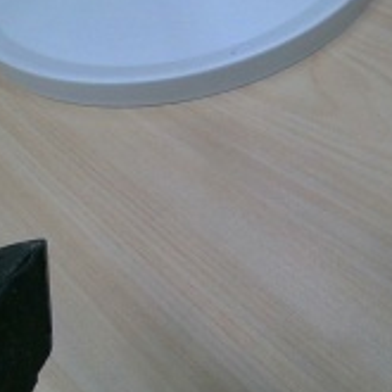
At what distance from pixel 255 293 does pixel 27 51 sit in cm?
14.1

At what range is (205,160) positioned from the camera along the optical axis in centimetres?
18.3

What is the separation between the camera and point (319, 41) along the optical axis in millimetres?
205

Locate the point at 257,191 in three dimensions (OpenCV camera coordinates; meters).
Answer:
(0.020, -0.001, 0.171)

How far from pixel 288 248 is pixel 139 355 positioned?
0.055 metres

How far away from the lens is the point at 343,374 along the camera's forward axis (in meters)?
0.132

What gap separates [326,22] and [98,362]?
5.92 inches

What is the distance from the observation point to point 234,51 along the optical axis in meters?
0.198

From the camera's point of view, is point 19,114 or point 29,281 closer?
point 29,281

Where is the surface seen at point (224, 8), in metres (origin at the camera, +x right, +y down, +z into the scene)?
(0.012, -0.076, 0.214)

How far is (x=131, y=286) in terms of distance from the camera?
0.515ft

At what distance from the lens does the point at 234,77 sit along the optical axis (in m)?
0.198

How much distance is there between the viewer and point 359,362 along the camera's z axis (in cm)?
13.3

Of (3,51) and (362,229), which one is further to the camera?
(3,51)

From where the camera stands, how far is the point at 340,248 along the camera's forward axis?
6.07 inches

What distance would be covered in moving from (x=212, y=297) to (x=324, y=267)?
0.112 ft

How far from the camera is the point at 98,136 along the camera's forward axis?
19.7cm

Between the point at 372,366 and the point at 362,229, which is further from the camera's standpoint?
the point at 362,229

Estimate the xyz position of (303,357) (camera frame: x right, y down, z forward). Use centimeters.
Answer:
(2.9, 4.4, 13.6)

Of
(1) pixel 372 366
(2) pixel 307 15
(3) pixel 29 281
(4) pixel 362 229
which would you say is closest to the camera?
(3) pixel 29 281

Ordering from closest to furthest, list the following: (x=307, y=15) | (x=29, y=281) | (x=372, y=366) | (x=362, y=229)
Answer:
(x=29, y=281) → (x=372, y=366) → (x=362, y=229) → (x=307, y=15)

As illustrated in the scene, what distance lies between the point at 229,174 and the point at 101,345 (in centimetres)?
7.1

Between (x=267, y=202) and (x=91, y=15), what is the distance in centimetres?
11.8
